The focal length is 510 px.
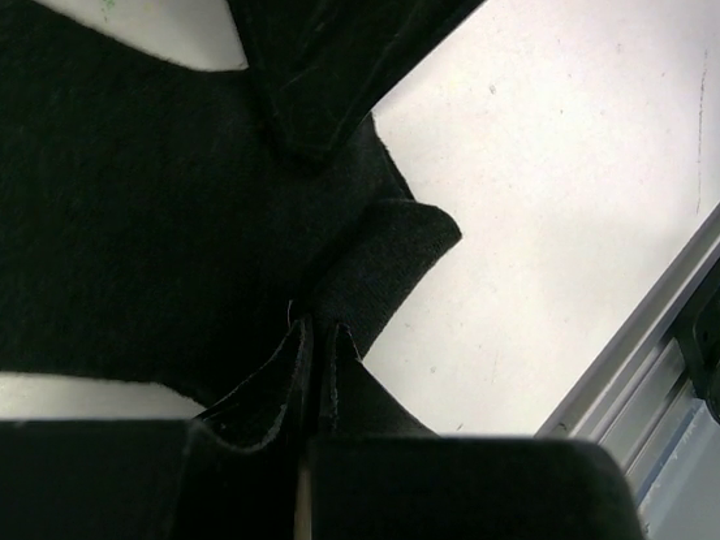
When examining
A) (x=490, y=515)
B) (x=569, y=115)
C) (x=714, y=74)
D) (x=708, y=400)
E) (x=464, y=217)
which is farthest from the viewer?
(x=714, y=74)

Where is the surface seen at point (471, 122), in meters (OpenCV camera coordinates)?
(0.045, -0.059, 0.205)

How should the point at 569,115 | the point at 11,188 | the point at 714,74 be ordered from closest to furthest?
the point at 11,188, the point at 569,115, the point at 714,74

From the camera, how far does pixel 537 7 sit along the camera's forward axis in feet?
0.749

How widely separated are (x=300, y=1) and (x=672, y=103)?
0.877ft

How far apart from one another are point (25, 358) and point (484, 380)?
0.160 m

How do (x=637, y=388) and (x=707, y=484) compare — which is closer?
(x=637, y=388)

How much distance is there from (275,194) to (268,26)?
0.055 m

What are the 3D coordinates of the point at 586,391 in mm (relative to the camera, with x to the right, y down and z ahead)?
(108, 58, 245)

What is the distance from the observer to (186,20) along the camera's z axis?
144 millimetres

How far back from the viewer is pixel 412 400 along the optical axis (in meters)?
0.187

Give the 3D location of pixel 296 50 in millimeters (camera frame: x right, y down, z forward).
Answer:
(-15, -50, 116)

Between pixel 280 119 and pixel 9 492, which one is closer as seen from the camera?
pixel 9 492

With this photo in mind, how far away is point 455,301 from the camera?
200 mm

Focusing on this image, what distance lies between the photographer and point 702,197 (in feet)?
1.017

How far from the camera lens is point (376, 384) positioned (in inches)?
3.83

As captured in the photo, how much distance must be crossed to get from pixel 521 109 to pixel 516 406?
0.128 meters

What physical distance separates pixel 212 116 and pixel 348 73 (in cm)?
4.5

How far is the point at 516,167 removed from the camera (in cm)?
22.0

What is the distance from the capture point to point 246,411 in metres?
0.081

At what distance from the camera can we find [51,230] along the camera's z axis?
0.403 ft

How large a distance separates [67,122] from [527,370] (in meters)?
0.193

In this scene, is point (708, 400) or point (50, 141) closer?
point (50, 141)
